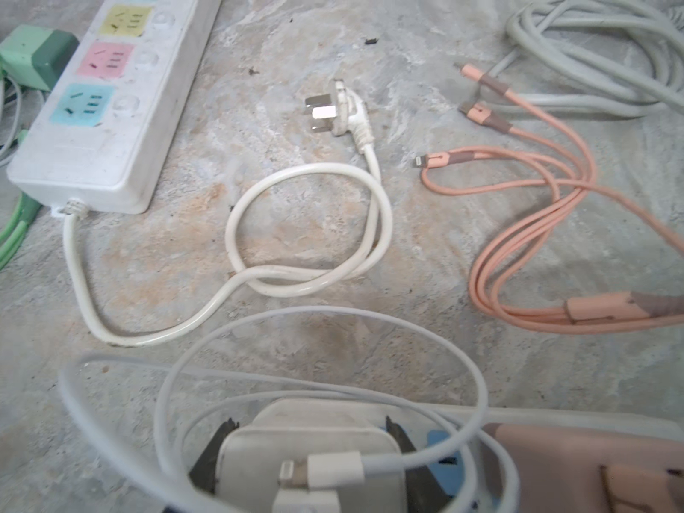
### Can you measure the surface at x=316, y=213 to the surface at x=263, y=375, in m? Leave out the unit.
0.102

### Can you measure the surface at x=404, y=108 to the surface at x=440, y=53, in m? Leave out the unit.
0.069

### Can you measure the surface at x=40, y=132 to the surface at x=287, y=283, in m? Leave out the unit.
0.188

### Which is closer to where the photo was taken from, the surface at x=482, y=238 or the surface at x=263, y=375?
surface at x=263, y=375

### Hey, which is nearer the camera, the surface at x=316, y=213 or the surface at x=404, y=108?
surface at x=316, y=213

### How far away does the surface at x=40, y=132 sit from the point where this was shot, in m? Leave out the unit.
0.173

